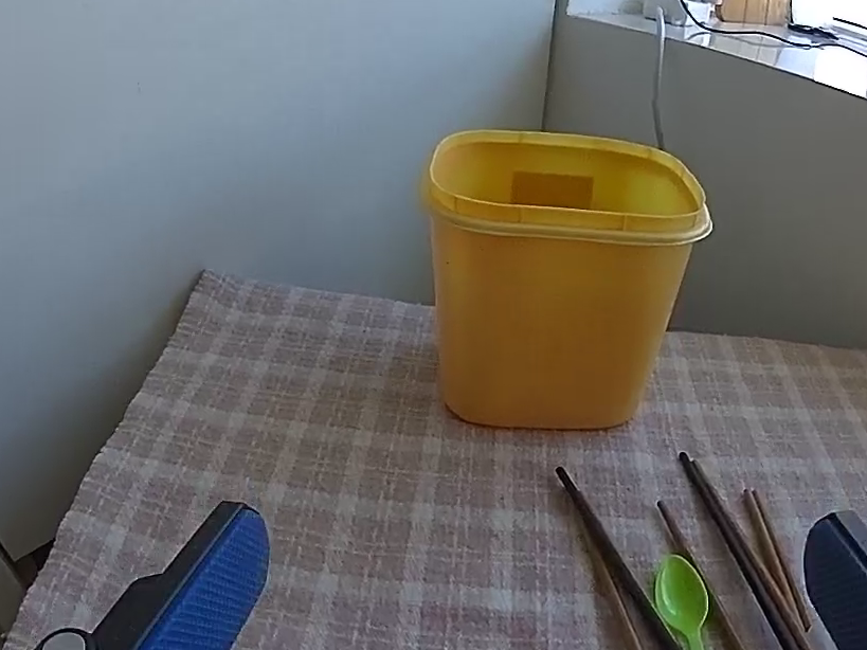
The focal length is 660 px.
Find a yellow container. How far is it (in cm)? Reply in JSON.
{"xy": [559, 239], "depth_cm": 28.8}
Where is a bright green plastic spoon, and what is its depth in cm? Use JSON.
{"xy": [683, 597], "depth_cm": 27.3}
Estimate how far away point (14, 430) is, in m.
0.347
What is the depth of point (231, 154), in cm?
41.0
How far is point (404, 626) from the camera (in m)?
0.253
